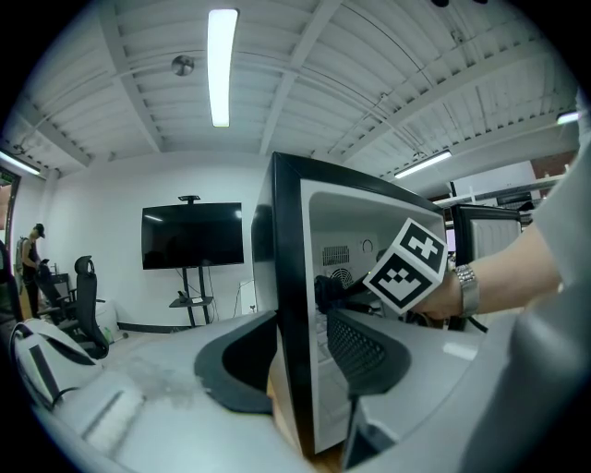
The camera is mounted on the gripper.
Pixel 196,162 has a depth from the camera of 68 inches.
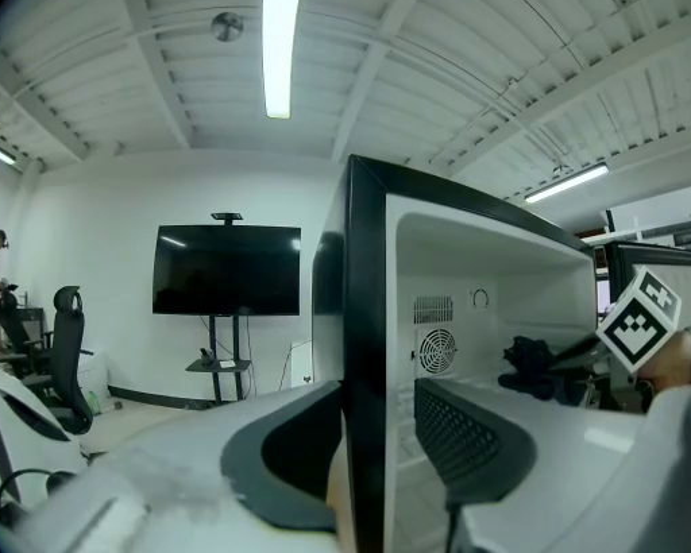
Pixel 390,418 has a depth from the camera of 4 inches.
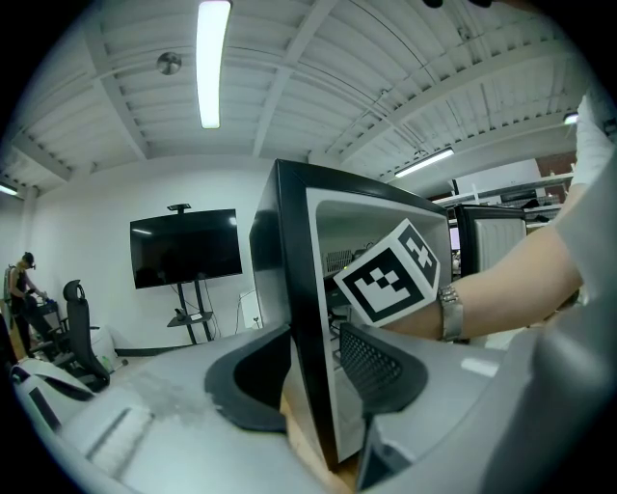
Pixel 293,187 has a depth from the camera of 4 inches.
